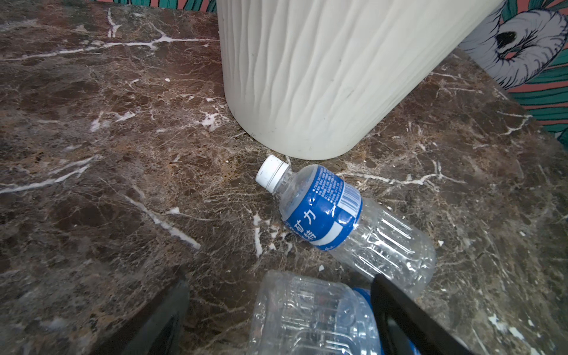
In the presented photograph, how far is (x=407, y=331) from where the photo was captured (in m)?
0.070

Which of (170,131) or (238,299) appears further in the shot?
(170,131)

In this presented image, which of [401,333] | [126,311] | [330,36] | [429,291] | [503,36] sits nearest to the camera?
[401,333]

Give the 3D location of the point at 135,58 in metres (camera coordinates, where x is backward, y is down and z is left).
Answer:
(-0.270, -0.143, 0.193)

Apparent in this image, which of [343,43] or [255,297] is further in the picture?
[255,297]

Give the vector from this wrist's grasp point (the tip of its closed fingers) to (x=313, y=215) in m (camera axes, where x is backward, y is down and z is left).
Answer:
(-0.066, -0.018, -0.029)

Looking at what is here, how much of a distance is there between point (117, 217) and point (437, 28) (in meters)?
0.272

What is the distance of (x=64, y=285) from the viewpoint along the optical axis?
14.8cm

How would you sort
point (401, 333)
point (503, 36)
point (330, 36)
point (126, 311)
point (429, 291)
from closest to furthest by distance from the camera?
1. point (401, 333)
2. point (330, 36)
3. point (126, 311)
4. point (429, 291)
5. point (503, 36)

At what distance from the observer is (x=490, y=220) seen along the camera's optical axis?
0.275 metres

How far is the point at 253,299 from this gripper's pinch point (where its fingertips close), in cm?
9.5

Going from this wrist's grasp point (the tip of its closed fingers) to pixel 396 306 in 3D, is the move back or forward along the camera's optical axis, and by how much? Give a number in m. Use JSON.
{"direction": "back", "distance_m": 0.020}

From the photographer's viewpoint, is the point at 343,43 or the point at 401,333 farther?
the point at 343,43

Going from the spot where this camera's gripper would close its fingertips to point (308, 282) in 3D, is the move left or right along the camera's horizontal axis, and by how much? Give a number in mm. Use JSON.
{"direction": "right", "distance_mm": 21}

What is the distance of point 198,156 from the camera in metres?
0.222

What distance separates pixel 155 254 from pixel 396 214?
0.262m

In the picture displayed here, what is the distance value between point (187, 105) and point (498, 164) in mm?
506

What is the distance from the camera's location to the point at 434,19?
0.114 m

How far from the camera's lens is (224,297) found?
16.7 centimetres

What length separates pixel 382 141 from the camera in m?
0.303

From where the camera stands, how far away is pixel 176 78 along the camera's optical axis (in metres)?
0.270

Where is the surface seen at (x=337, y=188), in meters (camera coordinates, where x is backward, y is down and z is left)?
(-0.165, 0.014, -0.049)

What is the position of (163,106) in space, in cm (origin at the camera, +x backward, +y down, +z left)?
(-24.3, -7.4, 14.0)

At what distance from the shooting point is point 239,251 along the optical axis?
0.611ft

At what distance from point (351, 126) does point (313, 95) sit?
0.057 m

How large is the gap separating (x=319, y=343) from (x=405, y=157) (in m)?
0.266

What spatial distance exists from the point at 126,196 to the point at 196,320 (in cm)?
12.1
